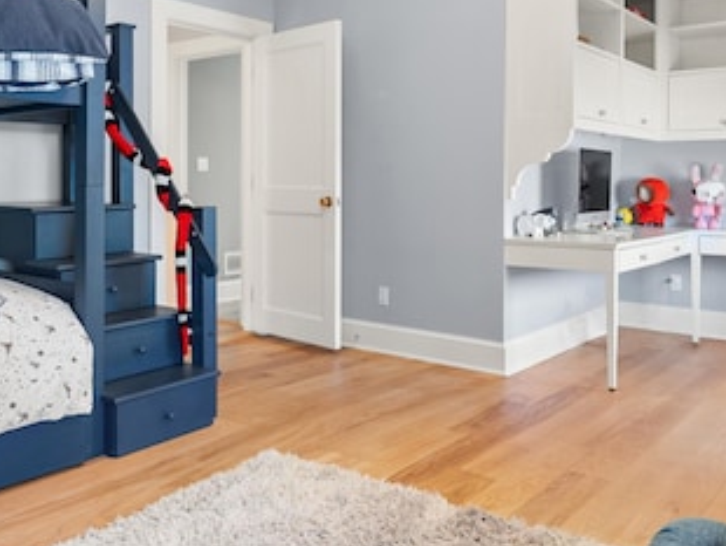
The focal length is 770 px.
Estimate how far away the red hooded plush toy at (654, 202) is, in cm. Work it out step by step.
Edges: (652, 176), (652, 226)
Physical size ≈ 33.7 cm
Size in the image = 226 - 176 = 50 px
Distance from the camera = focal length × physical size / size in the image = 770 × 33.7 / 50 = 519.0 cm
